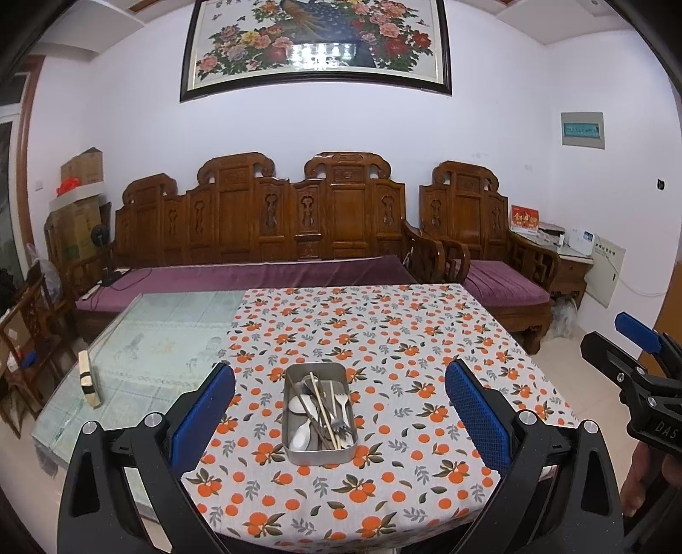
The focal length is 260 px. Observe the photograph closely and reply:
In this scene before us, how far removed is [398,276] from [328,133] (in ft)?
3.17

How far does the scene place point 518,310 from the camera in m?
1.12

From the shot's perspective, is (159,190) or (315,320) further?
(159,190)

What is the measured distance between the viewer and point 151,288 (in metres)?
1.21

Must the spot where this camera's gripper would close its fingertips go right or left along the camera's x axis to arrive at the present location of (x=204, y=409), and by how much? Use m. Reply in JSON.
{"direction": "left", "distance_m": 0.051}

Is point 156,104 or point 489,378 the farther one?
point 156,104

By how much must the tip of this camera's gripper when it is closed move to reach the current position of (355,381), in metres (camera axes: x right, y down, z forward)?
(0.034, 0.166, 0.422)

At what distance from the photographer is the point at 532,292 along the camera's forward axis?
1132 mm

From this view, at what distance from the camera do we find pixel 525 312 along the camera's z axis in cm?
113.0

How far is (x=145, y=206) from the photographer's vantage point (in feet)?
4.63

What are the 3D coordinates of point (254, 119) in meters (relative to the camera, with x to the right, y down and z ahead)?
(-0.538, -1.062, 1.322)

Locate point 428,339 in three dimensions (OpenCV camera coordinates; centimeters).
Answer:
(24.3, 13.6, 68.7)

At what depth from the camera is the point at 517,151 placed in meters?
1.42

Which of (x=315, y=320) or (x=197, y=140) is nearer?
(x=315, y=320)

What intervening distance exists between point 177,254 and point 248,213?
57.9cm

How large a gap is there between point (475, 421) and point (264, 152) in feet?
5.56

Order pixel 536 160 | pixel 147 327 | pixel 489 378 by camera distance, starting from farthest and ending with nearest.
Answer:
1. pixel 536 160
2. pixel 147 327
3. pixel 489 378

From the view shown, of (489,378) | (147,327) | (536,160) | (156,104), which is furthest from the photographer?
(536,160)

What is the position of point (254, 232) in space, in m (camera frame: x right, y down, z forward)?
(-0.527, -0.350, 1.518)

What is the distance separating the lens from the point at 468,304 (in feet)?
2.81

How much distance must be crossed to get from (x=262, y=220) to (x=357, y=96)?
992 millimetres

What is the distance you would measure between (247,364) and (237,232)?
1142mm

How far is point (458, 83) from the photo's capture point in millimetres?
1243

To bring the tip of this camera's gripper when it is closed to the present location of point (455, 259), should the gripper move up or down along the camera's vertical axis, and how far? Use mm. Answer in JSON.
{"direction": "up", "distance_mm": 188}

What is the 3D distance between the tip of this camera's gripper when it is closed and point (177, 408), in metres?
0.08

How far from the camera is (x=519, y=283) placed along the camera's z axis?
1.23m

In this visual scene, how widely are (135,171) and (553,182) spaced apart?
3.28 meters
